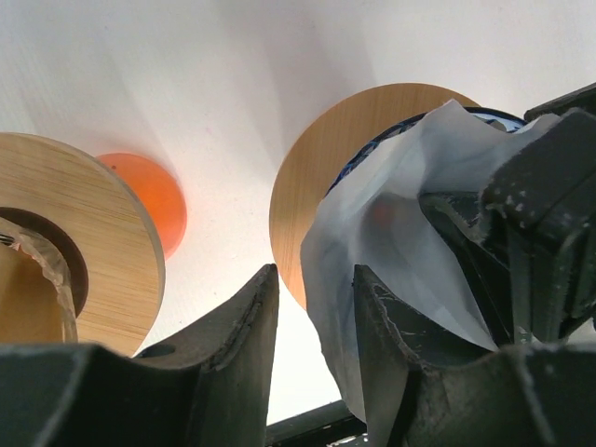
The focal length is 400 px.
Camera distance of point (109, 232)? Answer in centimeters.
17.3 cm
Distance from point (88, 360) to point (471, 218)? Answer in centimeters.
11.3 cm
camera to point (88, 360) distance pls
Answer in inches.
1.3 in
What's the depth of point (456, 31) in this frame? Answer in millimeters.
297 mm
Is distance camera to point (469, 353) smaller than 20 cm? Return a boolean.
True
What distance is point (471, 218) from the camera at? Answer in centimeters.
12.1 cm
